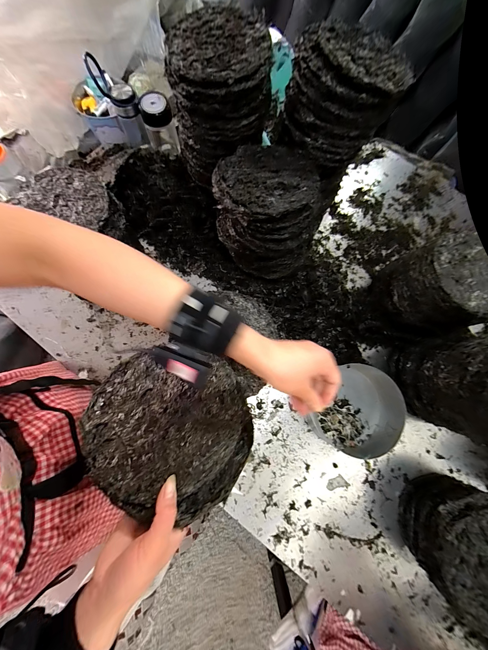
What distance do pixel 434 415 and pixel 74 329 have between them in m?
0.890

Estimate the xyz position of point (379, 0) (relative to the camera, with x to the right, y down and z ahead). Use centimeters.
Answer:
(63.0, -150.5, 104.0)

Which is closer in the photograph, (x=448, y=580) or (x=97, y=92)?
(x=448, y=580)

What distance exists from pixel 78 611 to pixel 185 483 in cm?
13.5

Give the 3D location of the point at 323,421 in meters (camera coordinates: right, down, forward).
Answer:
(0.201, 0.243, 0.565)

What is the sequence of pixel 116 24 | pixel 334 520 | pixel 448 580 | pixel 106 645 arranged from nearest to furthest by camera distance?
pixel 106 645, pixel 448 580, pixel 334 520, pixel 116 24

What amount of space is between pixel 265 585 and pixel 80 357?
1.331 meters

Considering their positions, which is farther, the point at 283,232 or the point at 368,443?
the point at 368,443

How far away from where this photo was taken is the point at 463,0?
84.5 centimetres

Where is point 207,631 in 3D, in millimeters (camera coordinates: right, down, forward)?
(-166, 1377, 1007)

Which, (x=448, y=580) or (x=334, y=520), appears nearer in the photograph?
(x=448, y=580)

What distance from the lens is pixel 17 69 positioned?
0.530 metres

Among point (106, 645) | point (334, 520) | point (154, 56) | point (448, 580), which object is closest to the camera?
point (106, 645)

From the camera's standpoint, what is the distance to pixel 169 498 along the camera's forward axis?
23.6 cm

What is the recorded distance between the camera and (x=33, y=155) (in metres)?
0.697

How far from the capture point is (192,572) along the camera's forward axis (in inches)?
41.36

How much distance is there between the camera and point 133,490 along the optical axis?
246 millimetres

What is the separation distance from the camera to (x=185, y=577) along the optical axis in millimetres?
1044

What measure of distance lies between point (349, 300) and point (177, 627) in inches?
62.74

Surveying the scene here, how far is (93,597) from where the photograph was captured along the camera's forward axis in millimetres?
212

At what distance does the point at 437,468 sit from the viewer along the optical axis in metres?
0.551

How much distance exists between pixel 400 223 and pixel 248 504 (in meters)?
0.897

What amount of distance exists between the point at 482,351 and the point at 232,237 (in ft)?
1.717
